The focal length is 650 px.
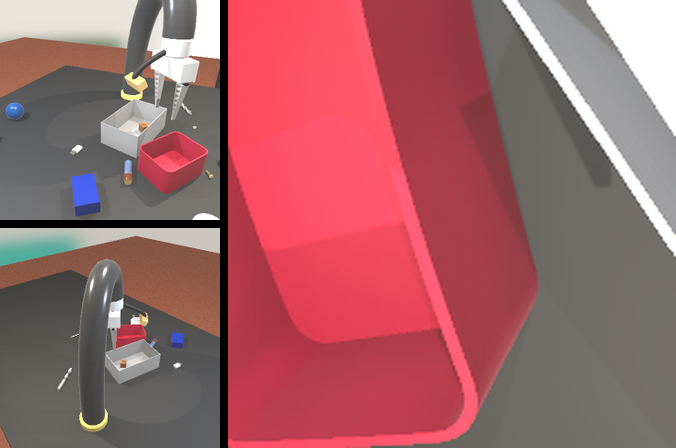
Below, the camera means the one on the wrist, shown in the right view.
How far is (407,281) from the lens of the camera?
0.223 m

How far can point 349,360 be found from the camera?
22.5 centimetres

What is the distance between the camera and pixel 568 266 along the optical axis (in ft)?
0.666

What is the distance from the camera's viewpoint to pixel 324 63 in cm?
20.7

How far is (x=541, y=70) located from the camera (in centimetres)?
18.5
